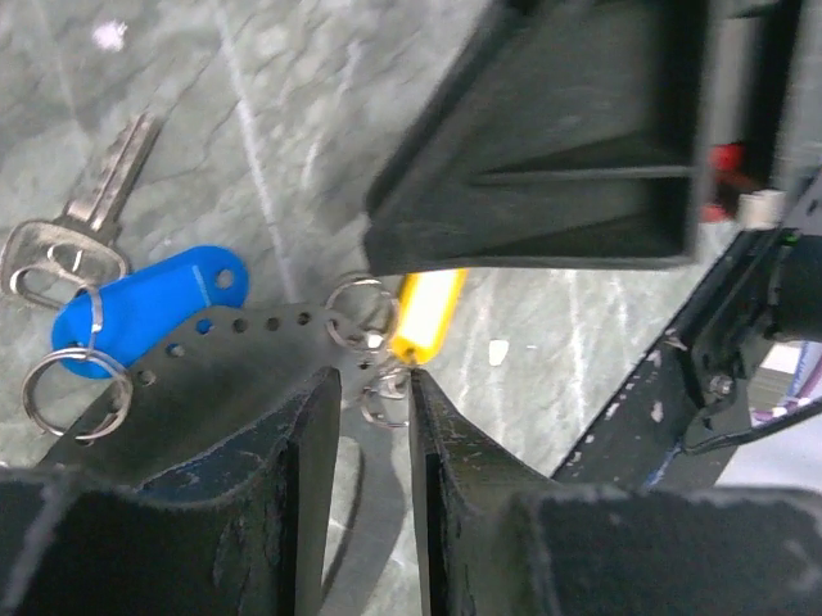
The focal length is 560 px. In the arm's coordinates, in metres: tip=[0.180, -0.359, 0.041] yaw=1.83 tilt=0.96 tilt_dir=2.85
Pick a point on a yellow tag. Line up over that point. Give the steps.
Yellow tag: at (432, 288)
Spot straight below the gripper: (321, 358)
Offset right in the picture ≈ 0.037 m
Offset up in the picture ≈ 0.021 m
Picture right, in the arm's axes = (cos(yaw), sin(yaw)) = (cos(1.83), sin(1.83)) = (-0.256, 0.967)
Picture up, in the arm's axes = (-sin(yaw), cos(yaw)) = (-0.967, -0.256)
Move = offset right × picture right + offset up × picture up = 0.037 × (-0.256, 0.967) + 0.021 × (-0.967, -0.256) = (-0.030, 0.030) m
New position = tip + move = (0.180, -0.359) + (-0.030, 0.030) = (0.150, -0.329) m
Length of the move = √((-0.030)² + 0.030²) = 0.042 m
Already lined up (within 0.02 m)? 0.042 ≥ 0.02, so no
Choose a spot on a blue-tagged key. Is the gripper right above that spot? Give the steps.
Blue-tagged key: at (198, 281)
Spot straight below the gripper: (321, 358)
Offset right in the picture ≈ -0.038 m
Offset up in the picture ≈ 0.026 m
Picture right, in the arm's axes = (cos(yaw), sin(yaw)) = (cos(1.83), sin(1.83)) = (-0.256, 0.967)
Picture up, in the arm's axes = (-sin(yaw), cos(yaw)) = (-0.967, -0.256)
Move = offset right × picture right + offset up × picture up = -0.038 × (-0.256, 0.967) + 0.026 × (-0.967, -0.256) = (-0.015, -0.043) m
New position = tip + move = (0.180, -0.359) + (-0.015, -0.043) = (0.165, -0.402) m
Length of the move = √((-0.015)² + (-0.043)²) = 0.046 m
Lined up (within 0.02 m)? 0.046 ≥ 0.02, so no
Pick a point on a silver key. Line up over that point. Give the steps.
Silver key: at (62, 247)
Spot straight below the gripper: (321, 358)
Offset right in the picture ≈ -0.068 m
Offset up in the picture ≈ 0.033 m
Picture right, in the arm's axes = (cos(yaw), sin(yaw)) = (cos(1.83), sin(1.83)) = (-0.256, 0.967)
Picture up, in the arm's axes = (-sin(yaw), cos(yaw)) = (-0.967, -0.256)
Move = offset right × picture right + offset up × picture up = -0.068 × (-0.256, 0.967) + 0.033 × (-0.967, -0.256) = (-0.015, -0.074) m
New position = tip + move = (0.180, -0.359) + (-0.015, -0.074) = (0.165, -0.433) m
Length of the move = √((-0.015)² + (-0.074)²) = 0.076 m
Already lined up (within 0.02 m)? 0.076 ≥ 0.02, so no
